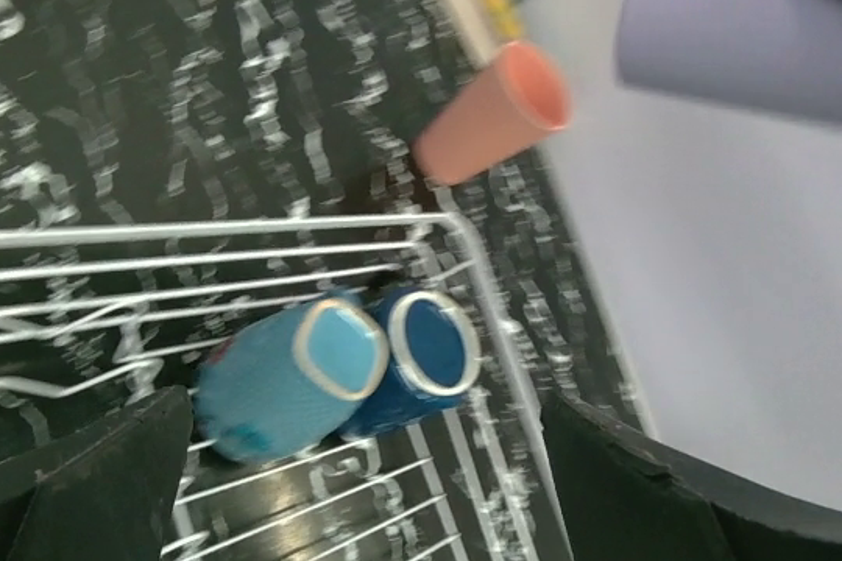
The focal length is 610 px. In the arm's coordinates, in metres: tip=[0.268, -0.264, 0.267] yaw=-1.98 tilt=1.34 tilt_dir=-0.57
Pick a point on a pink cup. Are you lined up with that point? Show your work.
Pink cup: pixel (518, 102)
Spot straight below the gripper: (102, 511)
Gap right in the image ≈ 0.230 m
Gap up in the image ≈ 0.332 m
Image right, in the arm's axes = (cos(yaw), sin(yaw)) = (cos(-1.98), sin(-1.98)) = (-0.398, -0.917)
Image up, in the arm's axes = (-sin(yaw), cos(yaw)) = (0.917, -0.398)
Move = gap right × image right + gap up × image up = 0.230 × (-0.398, -0.917) + 0.332 × (0.917, -0.398) = (0.213, -0.343) m
New position = tip + move = (0.268, -0.264) + (0.213, -0.343) = (0.481, -0.607) m
Length of the move = √(0.213² + (-0.343)²) = 0.404 m
Lined up (within 0.02 m)? 0.404 ≥ 0.02, so no
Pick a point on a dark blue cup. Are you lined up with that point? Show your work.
Dark blue cup: pixel (434, 348)
Spot straight below the gripper: (102, 511)
Gap right in the image ≈ 0.157 m
Gap up in the image ≈ 0.104 m
Image right, in the arm's axes = (cos(yaw), sin(yaw)) = (cos(-1.98), sin(-1.98)) = (-0.398, -0.917)
Image up, in the arm's axes = (-sin(yaw), cos(yaw)) = (0.917, -0.398)
Move = gap right × image right + gap up × image up = 0.157 × (-0.398, -0.917) + 0.104 × (0.917, -0.398) = (0.033, -0.185) m
New position = tip + move = (0.268, -0.264) + (0.033, -0.185) = (0.301, -0.449) m
Length of the move = √(0.033² + (-0.185)²) = 0.188 m
Lined up (within 0.02 m)? 0.188 ≥ 0.02, so no
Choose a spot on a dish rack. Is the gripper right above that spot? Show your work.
Dish rack: pixel (19, 332)
Spot straight below the gripper: (102, 511)
Gap right in the image ≈ -0.063 m
Gap up in the image ≈ 0.090 m
Image right, in the arm's axes = (cos(yaw), sin(yaw)) = (cos(-1.98), sin(-1.98)) = (-0.398, -0.917)
Image up, in the arm's axes = (-sin(yaw), cos(yaw)) = (0.917, -0.398)
Move = gap right × image right + gap up × image up = -0.063 × (-0.398, -0.917) + 0.090 × (0.917, -0.398) = (0.108, 0.022) m
New position = tip + move = (0.268, -0.264) + (0.108, 0.022) = (0.376, -0.242) m
Length of the move = √(0.108² + 0.022²) = 0.110 m
Lined up (within 0.02 m)? 0.110 ≥ 0.02, so no
